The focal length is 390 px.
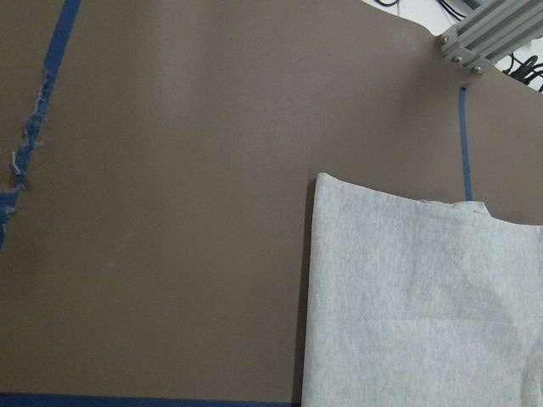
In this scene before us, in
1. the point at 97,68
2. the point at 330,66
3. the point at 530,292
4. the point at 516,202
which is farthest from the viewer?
the point at 516,202

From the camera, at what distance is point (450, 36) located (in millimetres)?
449

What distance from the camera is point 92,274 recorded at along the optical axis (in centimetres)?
24.5

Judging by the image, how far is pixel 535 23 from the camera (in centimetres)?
40.2

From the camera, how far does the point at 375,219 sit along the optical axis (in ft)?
1.138

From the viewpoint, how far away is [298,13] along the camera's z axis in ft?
1.256

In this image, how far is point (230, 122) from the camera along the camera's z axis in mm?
317

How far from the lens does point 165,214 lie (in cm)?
27.5

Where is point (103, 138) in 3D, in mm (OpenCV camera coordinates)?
(-115, -46, 271)

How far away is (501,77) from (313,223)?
0.369 meters

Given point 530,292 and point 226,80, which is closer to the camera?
point 226,80

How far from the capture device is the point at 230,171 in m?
0.305

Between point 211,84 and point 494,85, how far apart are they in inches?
14.81

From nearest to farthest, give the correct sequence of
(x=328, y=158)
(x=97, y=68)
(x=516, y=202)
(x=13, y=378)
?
(x=13, y=378) < (x=97, y=68) < (x=328, y=158) < (x=516, y=202)

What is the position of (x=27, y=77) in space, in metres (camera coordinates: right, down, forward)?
(-0.162, -0.085, 0.260)

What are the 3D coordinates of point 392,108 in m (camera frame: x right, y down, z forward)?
(0.123, -0.100, 0.403)

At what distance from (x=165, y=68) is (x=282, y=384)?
25.1cm

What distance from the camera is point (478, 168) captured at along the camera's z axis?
43.6cm

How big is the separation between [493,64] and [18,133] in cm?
48.8

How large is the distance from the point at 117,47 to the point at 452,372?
380 millimetres

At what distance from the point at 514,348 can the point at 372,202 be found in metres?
0.206

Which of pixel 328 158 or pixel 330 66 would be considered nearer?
pixel 328 158

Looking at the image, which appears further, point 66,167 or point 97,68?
point 97,68
